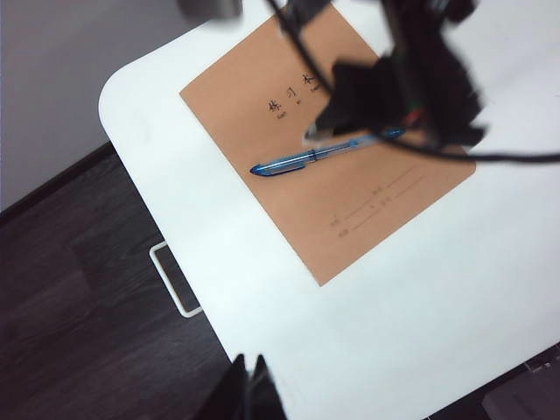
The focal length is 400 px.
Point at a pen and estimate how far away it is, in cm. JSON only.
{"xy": [292, 162], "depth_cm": 38.8}
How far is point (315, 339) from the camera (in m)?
0.369
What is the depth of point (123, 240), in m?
1.200
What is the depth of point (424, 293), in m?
0.357
